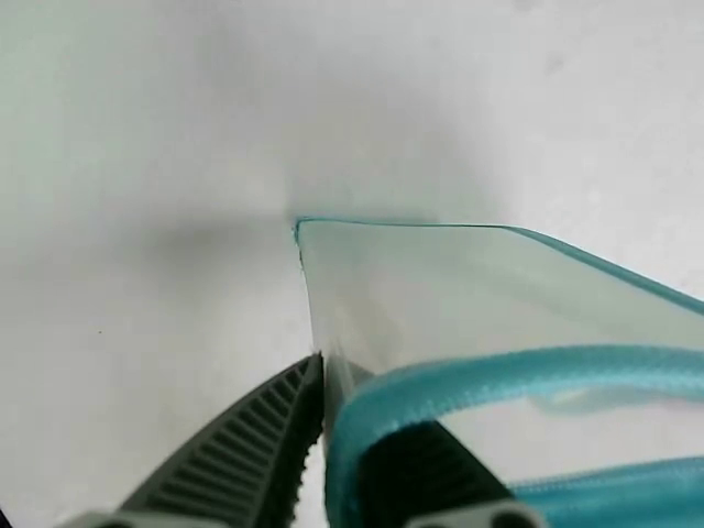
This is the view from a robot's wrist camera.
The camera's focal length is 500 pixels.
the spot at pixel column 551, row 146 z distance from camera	13.3in
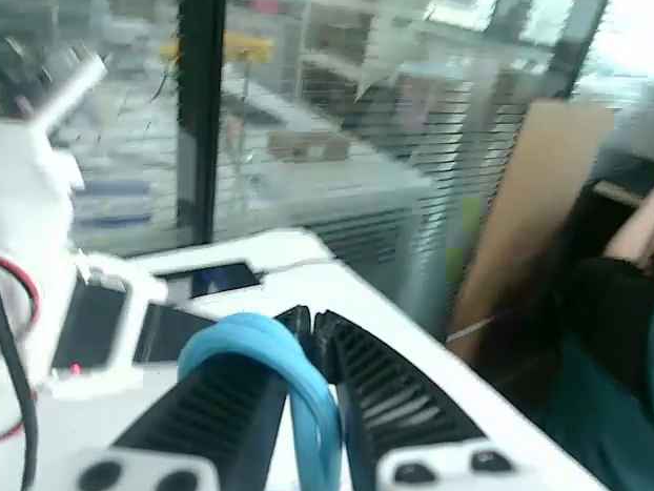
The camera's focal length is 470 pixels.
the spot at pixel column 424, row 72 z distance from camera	33.6in
